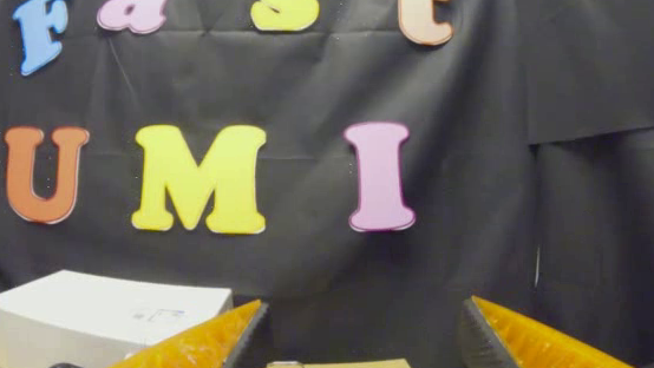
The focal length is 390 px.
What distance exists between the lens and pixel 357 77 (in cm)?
95.3

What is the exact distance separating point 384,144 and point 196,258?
587 millimetres

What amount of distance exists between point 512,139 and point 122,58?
1140 mm

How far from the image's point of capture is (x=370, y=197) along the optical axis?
0.931 meters

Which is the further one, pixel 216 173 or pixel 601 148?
pixel 216 173

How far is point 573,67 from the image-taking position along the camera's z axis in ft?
2.450

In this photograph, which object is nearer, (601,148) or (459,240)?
(601,148)

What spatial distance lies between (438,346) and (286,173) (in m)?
0.661

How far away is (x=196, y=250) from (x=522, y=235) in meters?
0.846

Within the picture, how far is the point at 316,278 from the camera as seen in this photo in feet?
3.013

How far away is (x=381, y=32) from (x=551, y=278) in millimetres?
877

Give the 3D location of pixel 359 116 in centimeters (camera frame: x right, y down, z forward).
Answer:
(8.3, -19.7, 95.8)

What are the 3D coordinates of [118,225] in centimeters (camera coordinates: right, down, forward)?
(-56.4, 13.7, 91.2)

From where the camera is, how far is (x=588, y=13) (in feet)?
2.207

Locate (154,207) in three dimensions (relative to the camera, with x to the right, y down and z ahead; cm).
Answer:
(-45.8, 7.5, 93.1)

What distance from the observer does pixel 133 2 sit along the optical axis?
3.057 ft

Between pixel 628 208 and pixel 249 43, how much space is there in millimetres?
1044

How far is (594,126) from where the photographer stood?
0.694 metres

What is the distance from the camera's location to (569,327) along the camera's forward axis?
0.724 meters

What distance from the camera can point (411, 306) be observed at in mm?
918
